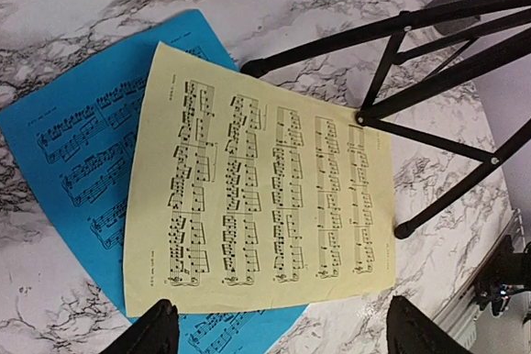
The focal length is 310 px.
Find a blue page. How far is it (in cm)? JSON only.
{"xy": [70, 133], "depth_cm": 20.4}
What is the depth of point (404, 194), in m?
0.37
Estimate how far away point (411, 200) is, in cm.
37.6
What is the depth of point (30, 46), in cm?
19.7
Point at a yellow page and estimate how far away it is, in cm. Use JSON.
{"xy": [261, 208], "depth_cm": 27.2}
